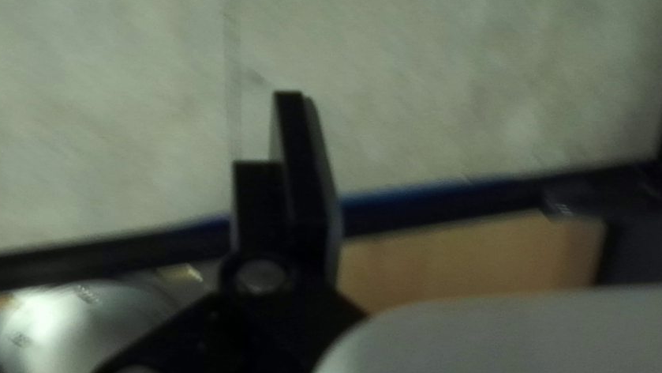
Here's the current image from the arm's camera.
<question>How far away from the viewer does the point at [495, 14] sit in cm? A rough figure will do.</question>
<answer>54cm</answer>
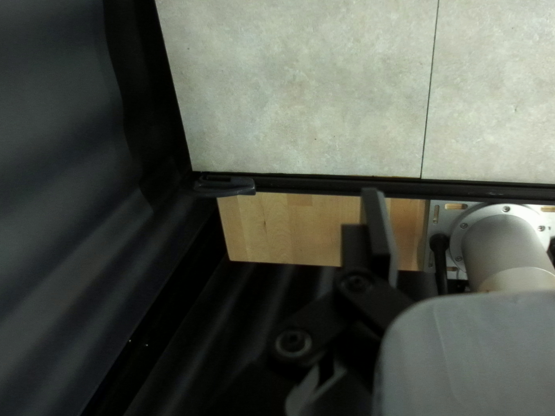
<question>How far away from the viewer does the point at [40, 133] sit in cm? A rough figure will do.</question>
<answer>53cm</answer>
